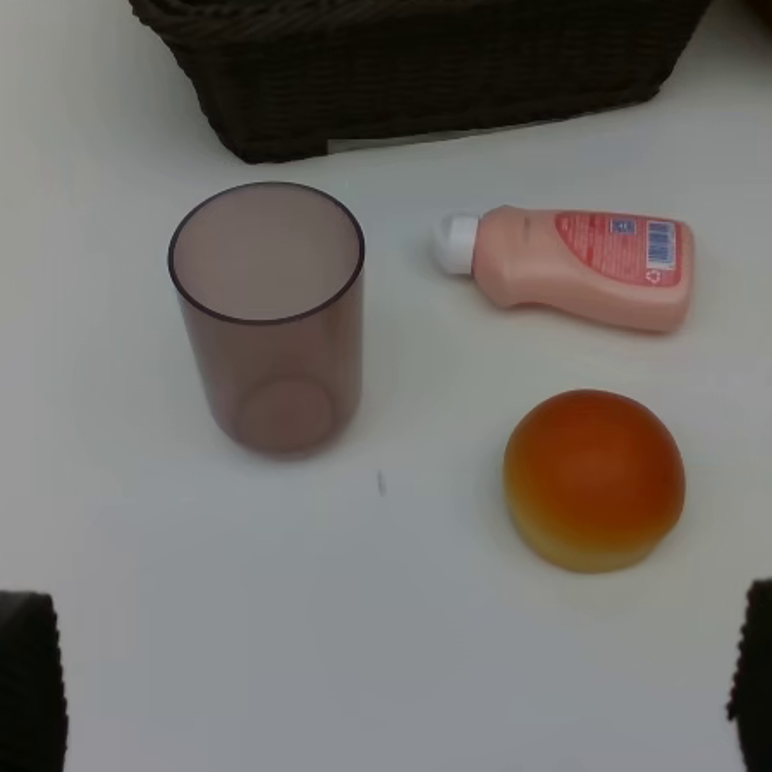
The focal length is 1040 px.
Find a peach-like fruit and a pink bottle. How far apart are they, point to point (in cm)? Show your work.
Peach-like fruit: at (595, 478), depth: about 37.5 cm
Pink bottle: at (583, 267), depth: about 45.0 cm
Offset across the image: about 8.4 cm
Depth offset = 45.0 - 37.5 = 7.5 cm
Distance = sqrt(offset across the image^2 + depth offset^2) = sqrt(8.4^2 + 7.5^2) = 11.3 cm
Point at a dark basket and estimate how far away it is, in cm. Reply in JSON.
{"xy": [428, 50], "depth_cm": 48.2}
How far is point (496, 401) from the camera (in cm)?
44.6
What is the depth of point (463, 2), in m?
0.455
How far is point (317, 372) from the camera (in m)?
0.375
